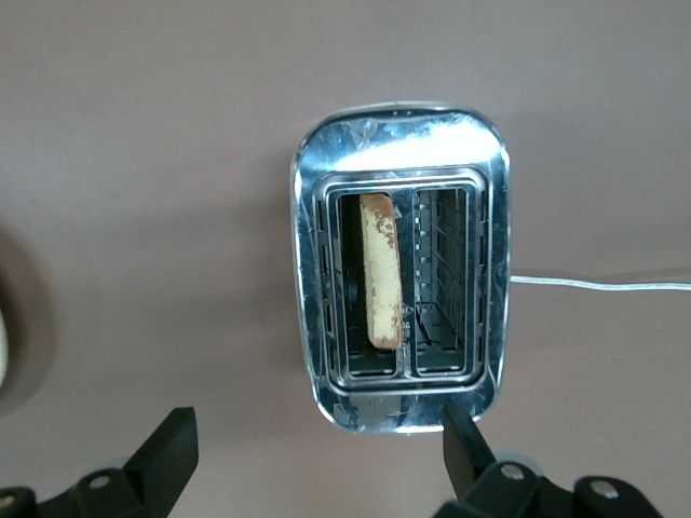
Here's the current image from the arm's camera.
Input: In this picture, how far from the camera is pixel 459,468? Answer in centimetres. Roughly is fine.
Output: 13 centimetres
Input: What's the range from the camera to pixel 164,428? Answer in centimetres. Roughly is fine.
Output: 13 centimetres
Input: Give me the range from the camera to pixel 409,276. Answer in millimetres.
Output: 305 millimetres
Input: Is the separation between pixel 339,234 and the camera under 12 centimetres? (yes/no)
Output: no
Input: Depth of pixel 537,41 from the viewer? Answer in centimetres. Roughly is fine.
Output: 42 centimetres
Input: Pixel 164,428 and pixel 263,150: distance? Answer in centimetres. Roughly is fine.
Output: 36 centimetres
